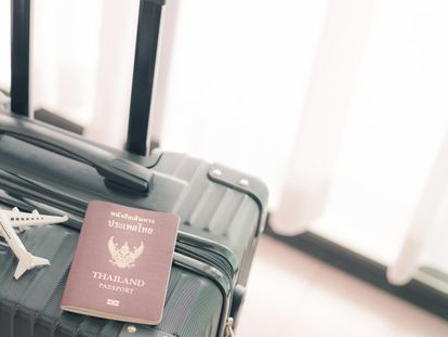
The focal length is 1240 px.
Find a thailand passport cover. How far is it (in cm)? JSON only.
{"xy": [121, 263], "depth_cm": 117.4}
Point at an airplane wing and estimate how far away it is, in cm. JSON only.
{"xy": [30, 218], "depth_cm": 119.6}
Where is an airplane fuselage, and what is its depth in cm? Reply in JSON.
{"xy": [2, 222], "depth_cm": 117.3}
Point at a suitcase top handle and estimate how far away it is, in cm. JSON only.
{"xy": [58, 146], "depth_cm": 124.9}
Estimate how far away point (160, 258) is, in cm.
117.9
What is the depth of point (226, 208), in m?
1.26
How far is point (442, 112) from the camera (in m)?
1.52
